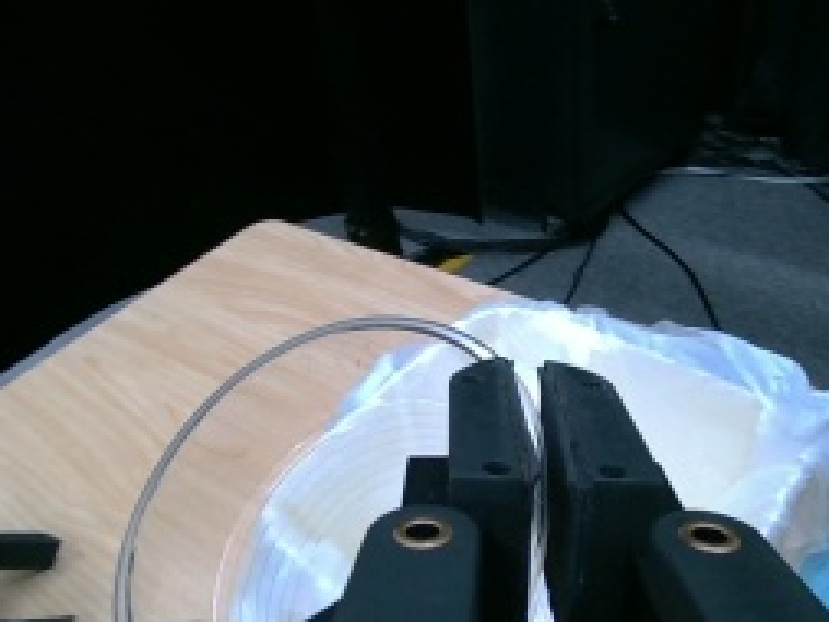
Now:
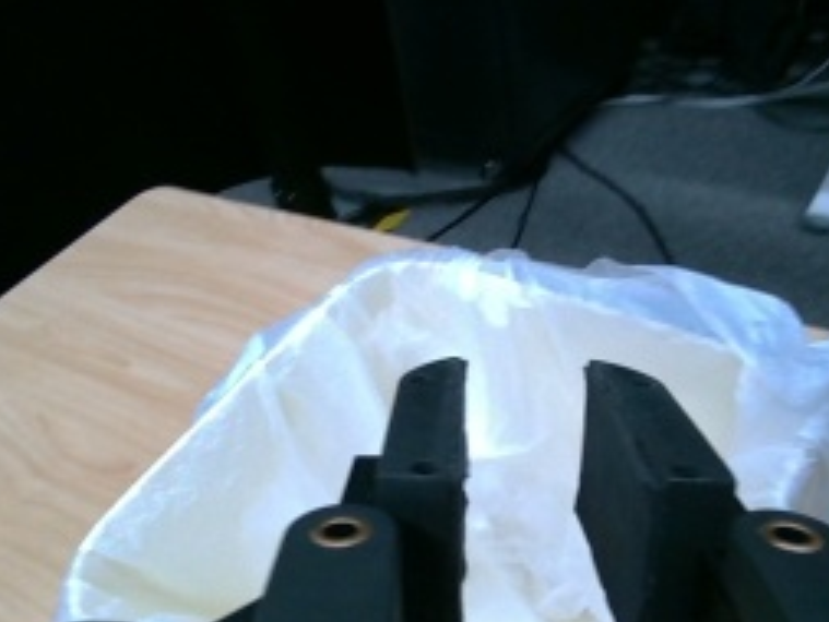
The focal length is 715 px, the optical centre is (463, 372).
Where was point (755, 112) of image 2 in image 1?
[811, 192]
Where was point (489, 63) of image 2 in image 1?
[561, 127]
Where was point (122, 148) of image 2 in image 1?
[222, 177]
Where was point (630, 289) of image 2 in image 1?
[685, 345]
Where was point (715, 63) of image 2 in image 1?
[776, 142]
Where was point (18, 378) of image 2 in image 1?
[148, 371]
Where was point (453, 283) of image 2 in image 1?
[548, 328]
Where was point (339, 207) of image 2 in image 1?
[405, 246]
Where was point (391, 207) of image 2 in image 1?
[455, 251]
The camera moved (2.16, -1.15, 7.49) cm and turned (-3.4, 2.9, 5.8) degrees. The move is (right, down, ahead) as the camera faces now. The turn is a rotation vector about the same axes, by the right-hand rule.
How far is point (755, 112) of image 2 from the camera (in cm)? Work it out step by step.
In image 1: (811, 192)
Lens distortion: small
With the camera's turn undone = (811, 192) rotated by (3.4, -2.9, -5.8) degrees = (751, 118)
Shift in y = 118 - 112 = 6 px, too small to triangulate
Depth ≈ 175.7 cm
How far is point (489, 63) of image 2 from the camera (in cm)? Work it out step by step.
In image 1: (561, 127)
Lens distortion: small
With the camera's turn undone = (561, 127) rotated by (3.4, -2.9, -5.8) degrees = (498, 73)
Shift in y = 73 - 63 = 10 px
Pixels from centre = 73 - 372 = -299 px
Depth = (focal length × move down - pixels from centre × move ahead) / shift = (715 × (-1.15) - (-299) × 7.49) / 10 = (-822.25 - (-2239.51)) / 10 = 1417.26 / 10 = 141.7 cm
